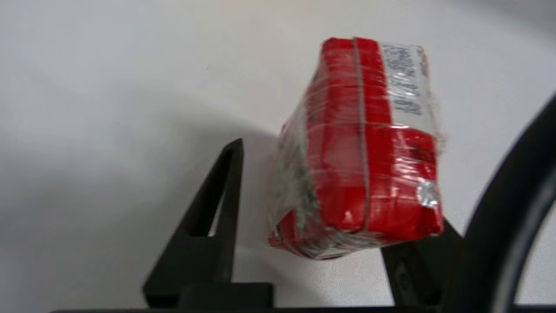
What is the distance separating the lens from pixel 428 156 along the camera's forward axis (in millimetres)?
63

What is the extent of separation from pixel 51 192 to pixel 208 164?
0.07 m

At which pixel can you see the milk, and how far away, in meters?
(361, 143), 0.063 meters

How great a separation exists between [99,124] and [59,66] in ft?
0.15

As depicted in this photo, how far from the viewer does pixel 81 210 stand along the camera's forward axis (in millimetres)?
129

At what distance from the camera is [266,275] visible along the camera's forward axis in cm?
12.8

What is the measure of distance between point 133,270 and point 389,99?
0.12 meters

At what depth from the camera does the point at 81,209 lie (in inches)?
5.06

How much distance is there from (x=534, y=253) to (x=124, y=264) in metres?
0.20

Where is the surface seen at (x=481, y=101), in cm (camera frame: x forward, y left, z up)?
(17.8, -12.7, 3.8)

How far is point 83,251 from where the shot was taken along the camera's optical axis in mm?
123

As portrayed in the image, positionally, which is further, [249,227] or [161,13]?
[161,13]

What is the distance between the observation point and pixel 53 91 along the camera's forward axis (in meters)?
0.15

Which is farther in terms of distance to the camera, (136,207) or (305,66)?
(305,66)

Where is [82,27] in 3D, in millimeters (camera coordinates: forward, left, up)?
(164, 118, 79)

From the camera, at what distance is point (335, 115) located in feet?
0.22

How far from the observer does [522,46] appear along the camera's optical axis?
7.86 inches

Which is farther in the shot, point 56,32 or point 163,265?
point 56,32
